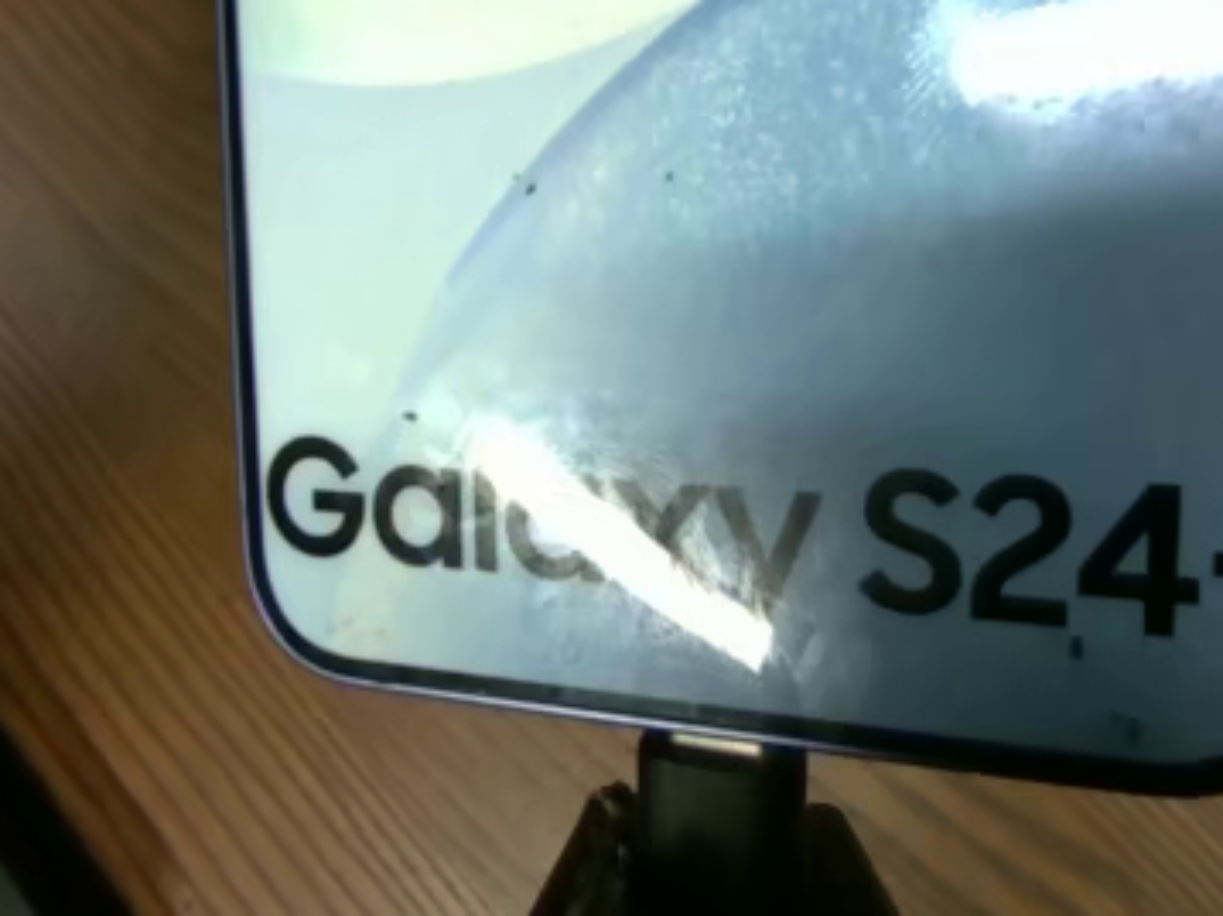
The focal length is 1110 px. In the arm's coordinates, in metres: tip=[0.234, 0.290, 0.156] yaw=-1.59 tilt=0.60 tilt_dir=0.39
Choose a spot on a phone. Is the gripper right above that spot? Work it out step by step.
Phone: pixel (811, 165)
Spot straight below the gripper: (750, 859)
Offset right in the image ~ 0.012 m
Offset up in the image ~ 0.048 m
Image right, in the arm's axes = (cos(yaw), sin(yaw)) = (cos(-1.59), sin(-1.59)) = (-0.019, -1.000)
Image up, in the arm's axes = (-sin(yaw), cos(yaw)) = (1.000, -0.019)
Move = offset right * image right + offset up * image up = 0.012 * (-0.019, -1.000) + 0.048 * (1.000, -0.019) = (0.048, -0.013) m
New position = tip + move = (0.234, 0.290) + (0.048, -0.013) = (0.282, 0.277) m
Distance to move = sqrt(0.048**2 + (-0.013)**2) = 0.050 m
Lined up (within 0.02 m)? 0.050 >= 0.02, so no
